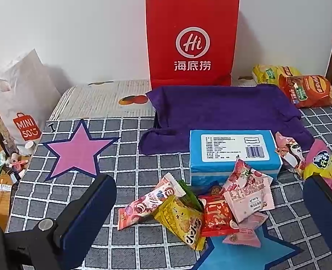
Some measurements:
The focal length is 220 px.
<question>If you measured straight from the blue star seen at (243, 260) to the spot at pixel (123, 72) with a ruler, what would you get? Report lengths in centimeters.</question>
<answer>62</answer>
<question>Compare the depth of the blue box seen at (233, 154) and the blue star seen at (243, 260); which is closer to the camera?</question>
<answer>blue star</answer>
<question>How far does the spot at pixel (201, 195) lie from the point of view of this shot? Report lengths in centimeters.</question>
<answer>35</answer>
